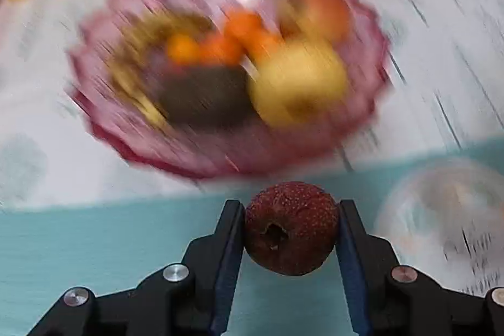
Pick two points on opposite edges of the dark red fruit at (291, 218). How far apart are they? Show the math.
Real size ≈ 3.3 cm
Opposite edges: (288, 276), (293, 181)
Apparent size = √((293 − 288)² + (276 − 181)²) = 95 px
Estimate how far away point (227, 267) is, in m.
0.085
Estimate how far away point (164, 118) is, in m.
0.254
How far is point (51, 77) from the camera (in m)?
0.310
